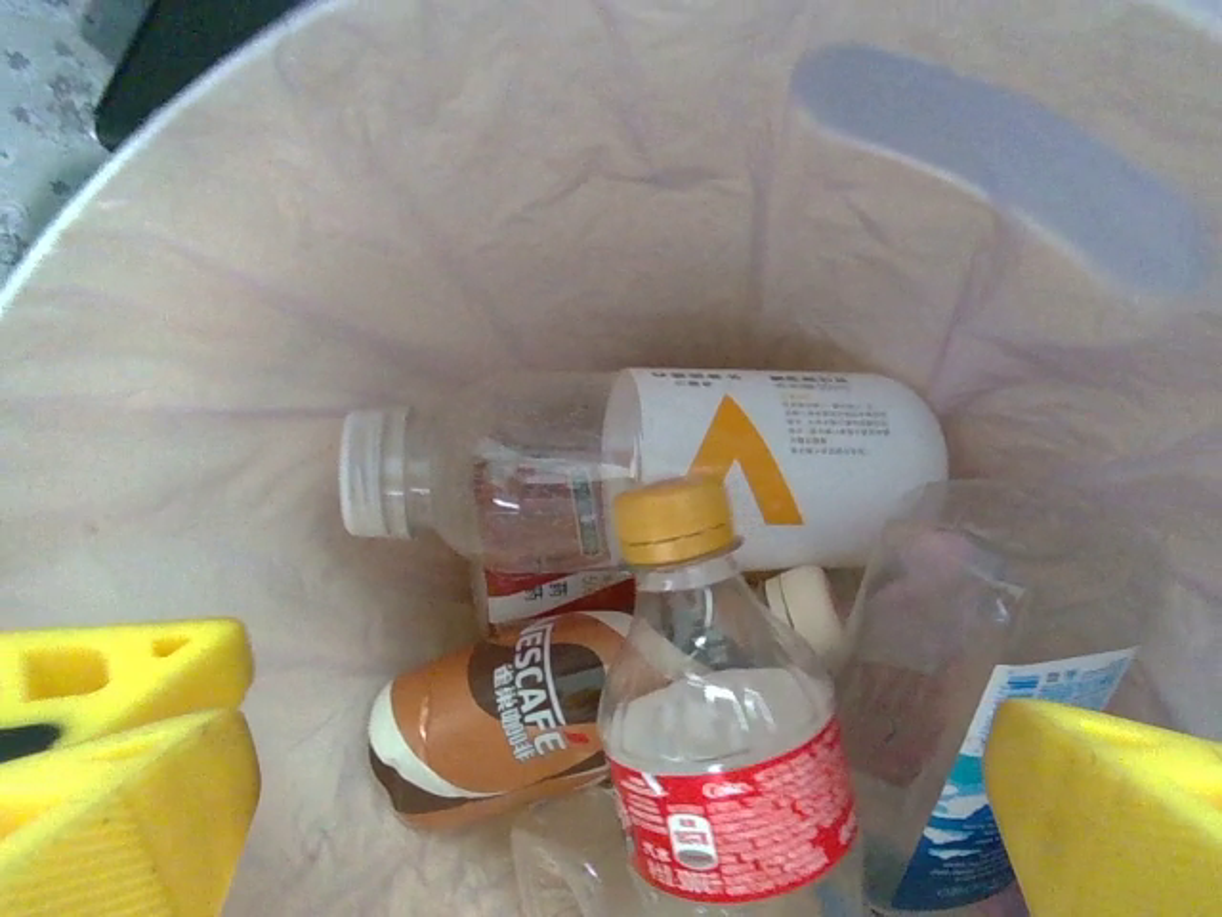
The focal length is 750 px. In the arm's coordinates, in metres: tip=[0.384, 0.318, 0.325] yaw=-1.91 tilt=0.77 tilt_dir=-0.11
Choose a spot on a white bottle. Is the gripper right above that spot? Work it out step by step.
White bottle: at (783, 459)
Spot straight below the gripper: (702, 719)
Gap right in the image ≈ 0.024 m
Gap up in the image ≈ 0.070 m
Image right, in the arm's axes = (cos(yaw), sin(yaw)) = (cos(-1.91), sin(-1.91)) = (-0.333, -0.943)
Image up, in the arm's axes = (-sin(yaw), cos(yaw)) = (0.943, -0.333)
Move = gap right × image right + gap up × image up = 0.024 × (-0.333, -0.943) + 0.070 × (0.943, -0.333) = (0.058, -0.046) m
New position = tip + move = (0.384, 0.318) + (0.058, -0.046) = (0.442, 0.272) m
Length of the move = √(0.058² + (-0.046)²) = 0.074 m
Lined up (within 0.02 m)? 0.074 ≥ 0.02, so no
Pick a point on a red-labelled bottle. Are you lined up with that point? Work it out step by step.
Red-labelled bottle: at (716, 736)
Spot straight below the gripper: (702, 719)
Gap right in the image ≈ 0.004 m
Gap up in the image ≈ -0.004 m
Image right, in the arm's axes = (cos(yaw), sin(yaw)) = (cos(-1.91), sin(-1.91)) = (-0.333, -0.943)
Image up, in the arm's axes = (-sin(yaw), cos(yaw)) = (0.943, -0.333)
Move = gap right × image right + gap up × image up = 0.004 × (-0.333, -0.943) + (-0.004) × (0.943, -0.333) = (-0.005, -0.002) m
New position = tip + move = (0.384, 0.318) + (-0.005, -0.002) = (0.379, 0.316) m
Length of the move = √((-0.005)² + (-0.002)²) = 0.005 m
Lined up (within 0.02 m)? 0.005 < 0.02, so yes
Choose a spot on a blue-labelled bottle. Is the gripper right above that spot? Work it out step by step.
Blue-labelled bottle: at (965, 776)
Spot straight below the gripper: (702, 719)
Gap right in the image ≈ 0.060 m
Gap up in the image ≈ -0.016 m
Image right, in the arm's axes = (cos(yaw), sin(yaw)) = (cos(-1.91), sin(-1.91)) = (-0.333, -0.943)
Image up, in the arm's axes = (-sin(yaw), cos(yaw)) = (0.943, -0.333)
Move = gap right × image right + gap up × image up = 0.060 × (-0.333, -0.943) + (-0.016) × (0.943, -0.333) = (-0.035, -0.051) m
New position = tip + move = (0.384, 0.318) + (-0.035, -0.051) = (0.349, 0.267) m
Length of the move = √((-0.035)² + (-0.051)²) = 0.062 m
Lined up (within 0.02 m)? 0.062 ≥ 0.02, so no
